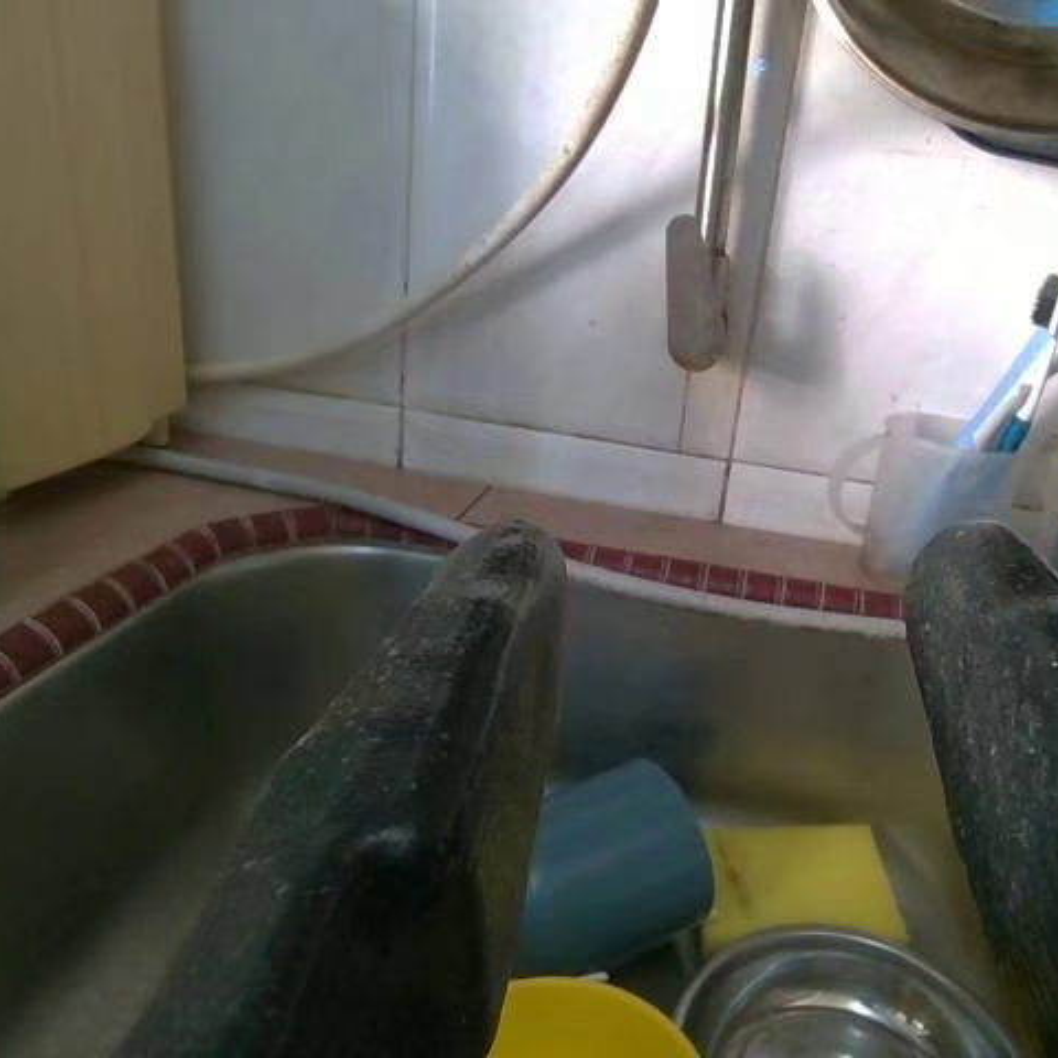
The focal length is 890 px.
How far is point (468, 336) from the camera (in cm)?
48.4
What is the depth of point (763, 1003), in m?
0.379
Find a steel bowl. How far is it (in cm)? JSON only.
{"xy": [814, 990], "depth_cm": 38.4}
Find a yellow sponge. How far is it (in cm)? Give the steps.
Location: (783, 876)
Edges: (803, 828), (805, 925)
Span in pixels = √((805 − 803)² + (925 − 828)²) = 97 px
True span ≈ 4.8 cm
Distance = focal length × true span ÷ span in pixels = 890 × 4.8 ÷ 97 = 44.0 cm
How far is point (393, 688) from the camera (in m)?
0.066
